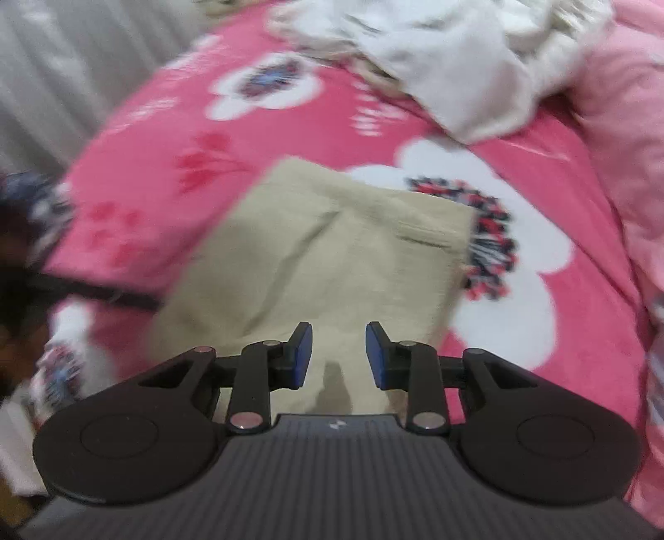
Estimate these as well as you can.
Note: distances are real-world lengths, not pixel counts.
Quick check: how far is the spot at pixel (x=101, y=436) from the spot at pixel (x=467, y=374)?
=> About 9.8 cm.
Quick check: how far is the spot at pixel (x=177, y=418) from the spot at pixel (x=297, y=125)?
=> About 40.5 cm.
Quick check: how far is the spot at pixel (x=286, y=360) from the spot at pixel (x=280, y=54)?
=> About 65.4 cm.
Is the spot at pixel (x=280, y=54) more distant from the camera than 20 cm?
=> Yes.
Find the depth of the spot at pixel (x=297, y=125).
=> About 38.4 cm from the camera.
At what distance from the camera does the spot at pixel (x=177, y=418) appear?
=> About 5.5 cm.
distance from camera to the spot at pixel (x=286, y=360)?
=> Looks like 9.8 cm.
